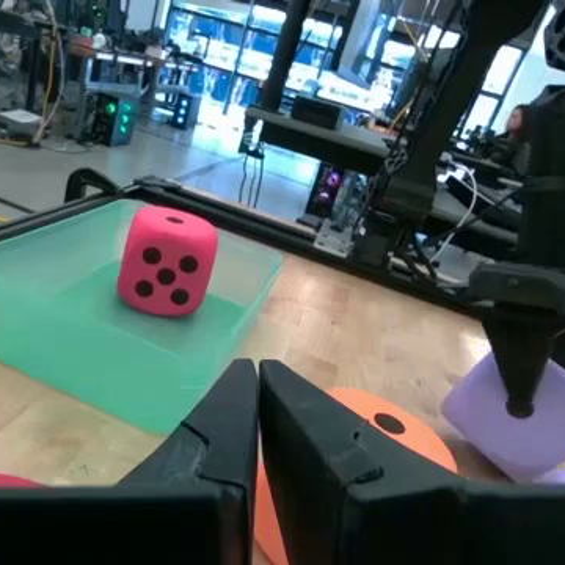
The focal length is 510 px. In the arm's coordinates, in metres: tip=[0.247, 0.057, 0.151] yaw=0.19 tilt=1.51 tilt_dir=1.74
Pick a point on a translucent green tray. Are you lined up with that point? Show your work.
Translucent green tray: at (41, 306)
Where the gripper would land if lowered straight down: below the picture
Gap right in the picture ≈ -0.093 m
Gap up in the picture ≈ 0.196 m
Picture right, in the arm's axes = (cos(yaw), sin(yaw)) = (cos(0.19), sin(0.19)) = (0.982, 0.189)
Picture up, in the arm's axes = (-sin(yaw), cos(yaw)) = (-0.189, 0.982)
Move = gap right · picture right + gap up · picture up = -0.093 · (0.982, 0.189) + 0.196 · (-0.189, 0.982) = (-0.128, 0.175) m
Goal = tip + move = (0.247, 0.057) + (-0.128, 0.175) = (0.119, 0.232) m
Distance to move = √((-0.128)² + 0.175²) = 0.217 m
Lined up (within 0.02 m)? 0.217 ≥ 0.02, so no
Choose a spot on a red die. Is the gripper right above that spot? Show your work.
Red die: at (167, 261)
Where the gripper would land if lowered straight down: below the picture
Gap right in the picture ≈ -0.022 m
Gap up in the picture ≈ 0.326 m
Picture right, in the arm's axes = (cos(yaw), sin(yaw)) = (cos(0.19), sin(0.19)) = (0.982, 0.189)
Picture up, in the arm's axes = (-sin(yaw), cos(yaw)) = (-0.189, 0.982)
Move = gap right · picture right + gap up · picture up = -0.022 · (0.982, 0.189) + 0.326 · (-0.189, 0.982) = (-0.083, 0.316) m
Goal = tip + move = (0.247, 0.057) + (-0.083, 0.316) = (0.164, 0.373) m
Distance to move = √((-0.083)² + 0.316²) = 0.327 m
Lined up (within 0.02 m)? 0.327 ≥ 0.02, so no
